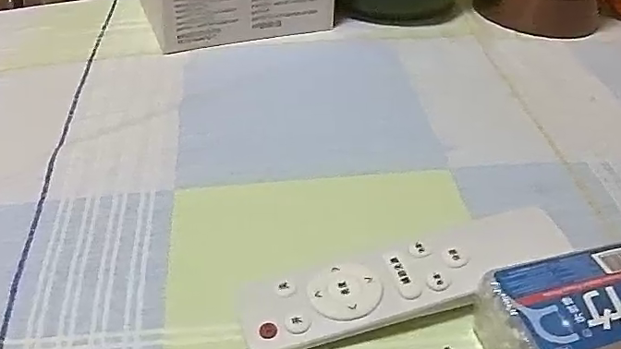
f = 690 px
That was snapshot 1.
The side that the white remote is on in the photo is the right.
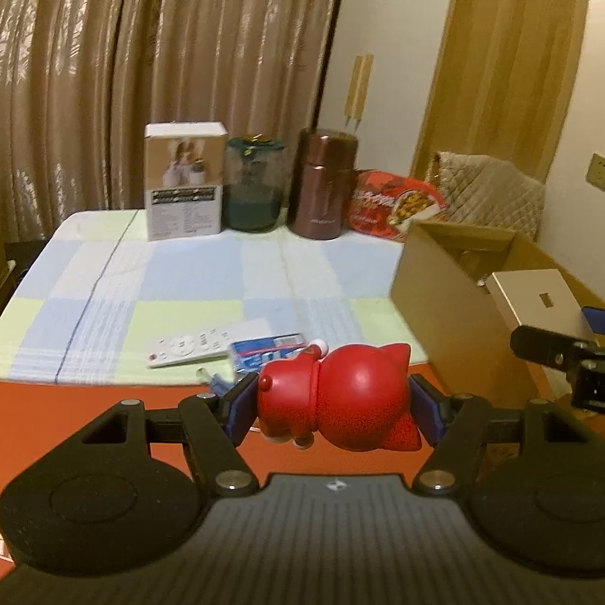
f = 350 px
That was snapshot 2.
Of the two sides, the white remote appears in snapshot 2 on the left.
